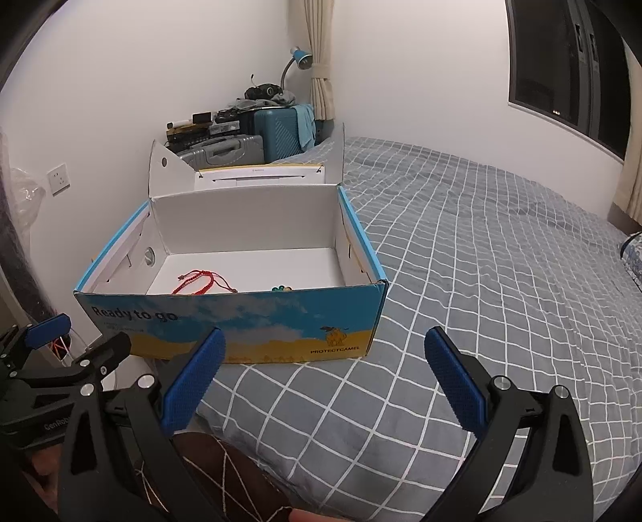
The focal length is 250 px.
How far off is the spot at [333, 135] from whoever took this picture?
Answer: 135.0 cm
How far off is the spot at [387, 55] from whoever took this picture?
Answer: 93.3 cm
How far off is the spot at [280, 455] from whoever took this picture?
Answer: 18.5 cm
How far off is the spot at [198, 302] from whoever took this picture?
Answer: 18.8 cm
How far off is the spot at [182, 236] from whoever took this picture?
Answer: 39.2 cm
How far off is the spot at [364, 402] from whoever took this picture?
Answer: 21.7 cm
